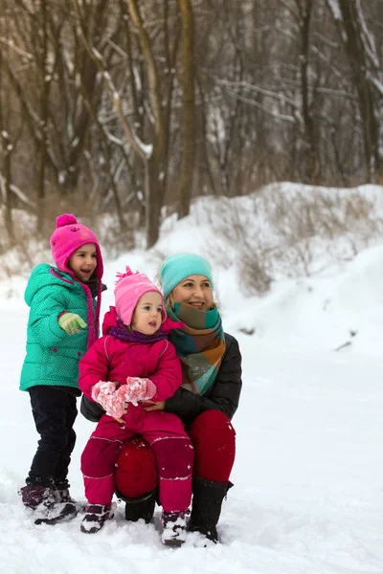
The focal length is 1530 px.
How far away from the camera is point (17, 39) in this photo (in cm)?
3017

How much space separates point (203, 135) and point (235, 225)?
12820 millimetres

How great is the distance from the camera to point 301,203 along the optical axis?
66.0 feet

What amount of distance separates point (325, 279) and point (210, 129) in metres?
24.5

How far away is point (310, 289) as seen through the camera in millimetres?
16750

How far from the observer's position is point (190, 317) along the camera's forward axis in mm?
6016

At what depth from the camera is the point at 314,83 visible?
1404 inches

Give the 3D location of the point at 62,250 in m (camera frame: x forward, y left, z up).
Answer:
(6.70, 0.56, 0.16)

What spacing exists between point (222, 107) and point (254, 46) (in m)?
3.74

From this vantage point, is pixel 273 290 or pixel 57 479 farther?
pixel 273 290

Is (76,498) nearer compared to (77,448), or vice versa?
(76,498)

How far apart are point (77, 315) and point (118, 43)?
2369 cm

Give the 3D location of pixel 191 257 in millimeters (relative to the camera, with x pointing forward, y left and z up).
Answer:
(6316, -2, 120)

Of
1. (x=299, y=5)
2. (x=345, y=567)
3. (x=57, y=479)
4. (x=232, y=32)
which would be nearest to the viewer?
(x=345, y=567)

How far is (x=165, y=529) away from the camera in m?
5.45

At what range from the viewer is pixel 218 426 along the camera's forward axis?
5770mm

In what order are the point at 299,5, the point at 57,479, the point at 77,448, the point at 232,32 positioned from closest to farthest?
1. the point at 57,479
2. the point at 77,448
3. the point at 299,5
4. the point at 232,32

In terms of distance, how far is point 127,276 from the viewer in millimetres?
6082

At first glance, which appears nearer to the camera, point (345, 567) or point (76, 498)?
point (345, 567)

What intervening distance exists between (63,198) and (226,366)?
864 inches

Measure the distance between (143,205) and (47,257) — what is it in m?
3.44

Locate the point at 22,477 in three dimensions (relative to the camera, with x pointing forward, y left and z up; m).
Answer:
(7.20, 0.79, -0.90)

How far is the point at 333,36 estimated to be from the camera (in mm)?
36531
